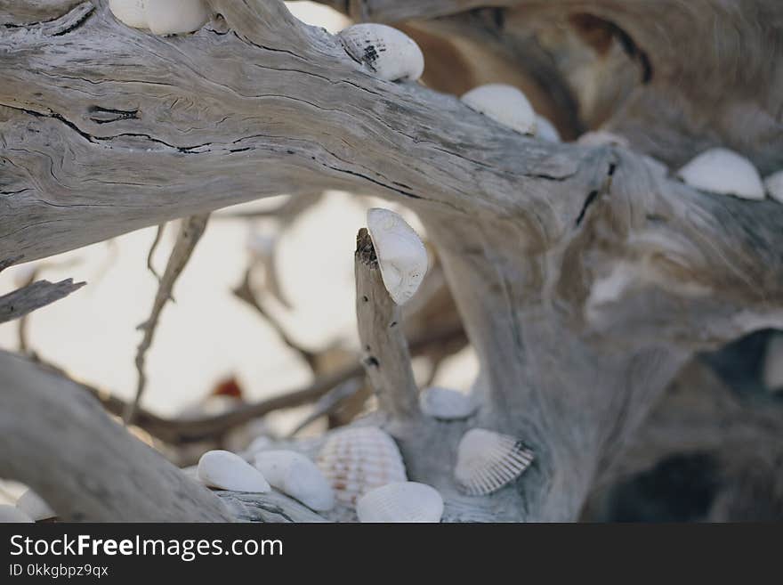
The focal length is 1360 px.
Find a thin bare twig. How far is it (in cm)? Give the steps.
Position in the image: (164, 296)
Edges: (123, 418), (194, 215)
Span in pixels = sqrt((194 - 123)**2 + (418 - 215)**2) = 215 px
Physical span ~ 12.9 cm
Depth = focal length * physical span / span in pixels = 1360 * 12.9 / 215 = 81.6 cm
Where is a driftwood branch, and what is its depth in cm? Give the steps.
Position in the image: (383, 335)
Edges: (359, 230), (402, 417)
Span in pixels = sqrt((402 - 359)**2 + (417 - 230)**2) = 192 px
Physical span ~ 11.1 cm
Depth = focal length * physical span / span in pixels = 1360 * 11.1 / 192 = 78.6 cm
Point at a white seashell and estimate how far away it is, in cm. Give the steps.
Position in the image: (397, 253)
Edges: (379, 207), (412, 296)
Span in pixels = sqrt((412 - 379)**2 + (296 - 207)**2) = 95 px
Physical span ~ 5.0 cm
Depth = focal length * physical span / span in pixels = 1360 * 5.0 / 95 = 71.6 cm
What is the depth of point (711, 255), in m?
0.85
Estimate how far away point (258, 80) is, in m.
0.71
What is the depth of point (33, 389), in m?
0.57
